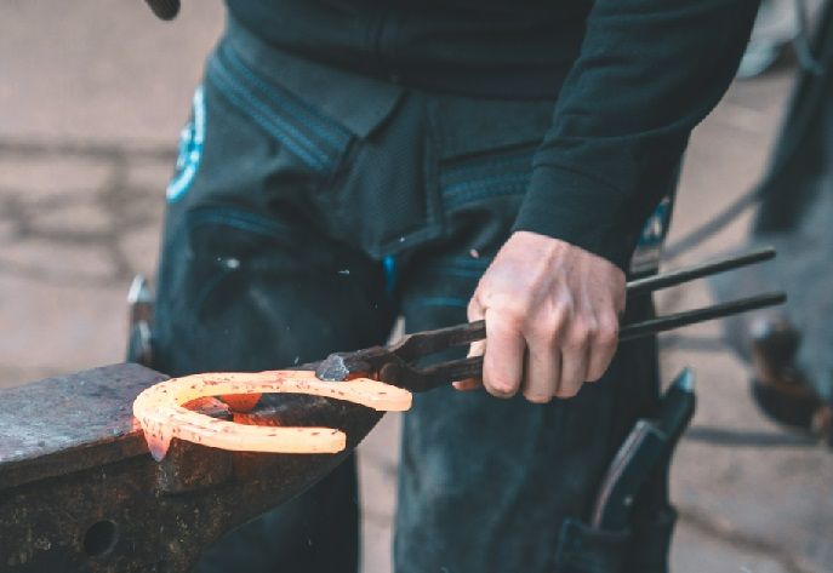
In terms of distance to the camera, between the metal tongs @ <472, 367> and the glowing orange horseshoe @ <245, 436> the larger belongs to the metal tongs.
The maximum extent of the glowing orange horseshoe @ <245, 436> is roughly 15.1 centimetres.
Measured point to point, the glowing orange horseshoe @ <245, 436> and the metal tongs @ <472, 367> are 21.8 centimetres apart.
